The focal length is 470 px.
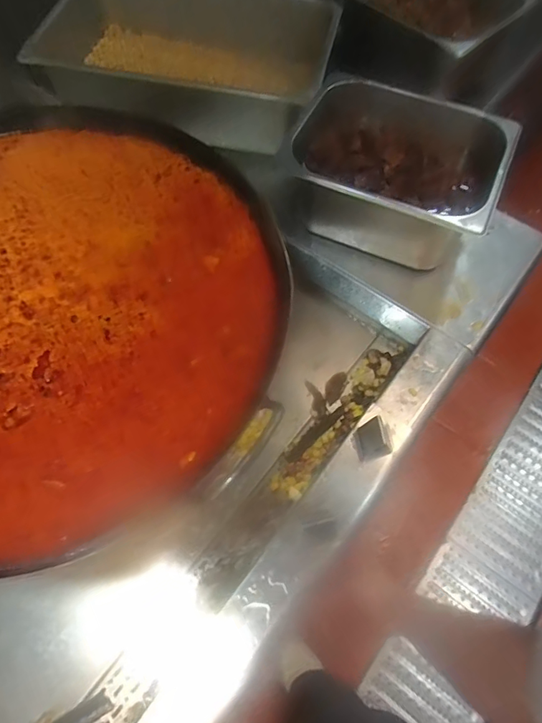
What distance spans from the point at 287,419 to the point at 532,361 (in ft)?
3.683

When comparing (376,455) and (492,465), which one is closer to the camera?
(376,455)

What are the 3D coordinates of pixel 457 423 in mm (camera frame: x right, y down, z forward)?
(547, 182, 1386)

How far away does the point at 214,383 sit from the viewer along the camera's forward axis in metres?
0.473

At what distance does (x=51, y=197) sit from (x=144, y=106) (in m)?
0.364

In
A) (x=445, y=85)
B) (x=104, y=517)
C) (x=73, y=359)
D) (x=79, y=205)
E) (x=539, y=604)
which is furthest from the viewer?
(x=539, y=604)

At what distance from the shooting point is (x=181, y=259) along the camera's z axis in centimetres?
55.1

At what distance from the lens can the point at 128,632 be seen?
58.6cm

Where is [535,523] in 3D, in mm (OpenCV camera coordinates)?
(735, 451, 1313)

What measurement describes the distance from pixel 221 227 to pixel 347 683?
3.292ft

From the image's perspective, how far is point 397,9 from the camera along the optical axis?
931mm

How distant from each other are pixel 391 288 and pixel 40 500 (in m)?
0.586

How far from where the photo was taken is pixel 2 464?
1.440 ft

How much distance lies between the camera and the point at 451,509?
1.320m

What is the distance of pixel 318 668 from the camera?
1.055m

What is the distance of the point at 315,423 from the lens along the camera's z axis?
70.6 centimetres

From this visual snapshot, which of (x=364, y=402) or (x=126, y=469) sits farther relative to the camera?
(x=364, y=402)

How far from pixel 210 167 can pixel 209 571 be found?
0.527 m

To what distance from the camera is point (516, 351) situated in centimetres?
149.0

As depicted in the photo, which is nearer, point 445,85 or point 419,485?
point 445,85

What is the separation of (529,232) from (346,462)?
0.516 meters

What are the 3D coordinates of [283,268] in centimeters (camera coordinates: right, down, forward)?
(1.4, -10.3, 52.9)

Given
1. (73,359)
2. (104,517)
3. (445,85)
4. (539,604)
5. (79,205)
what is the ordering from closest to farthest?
(104,517) → (73,359) → (79,205) → (445,85) → (539,604)
